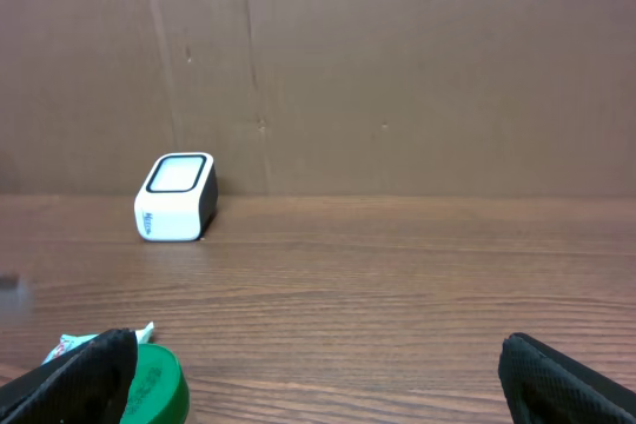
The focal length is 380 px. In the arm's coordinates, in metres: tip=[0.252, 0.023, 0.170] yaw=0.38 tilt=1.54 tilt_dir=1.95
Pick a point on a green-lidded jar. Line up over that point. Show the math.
Green-lidded jar: pixel (159, 389)
Where the gripper would land: below the picture
Gap right in the picture ~ -0.092 m
Gap up in the picture ~ 0.072 m
Picture right, in the arm's axes = (cos(yaw), sin(yaw)) = (cos(0.38), sin(0.38)) = (0.929, 0.371)
Picture up, in the arm's axes = (-sin(yaw), cos(yaw)) = (-0.371, 0.929)
Move = gap right * picture right + gap up * picture up = -0.092 * (0.929, 0.371) + 0.072 * (-0.371, 0.929) = (-0.112, 0.033) m
New position = tip + move = (0.252, 0.023) + (-0.112, 0.033) = (0.140, 0.056) m
Length of the move = sqrt((-0.112)**2 + 0.033**2) = 0.117 m
Lined up before the move (within 0.02 m)? 0.117 >= 0.02, so no
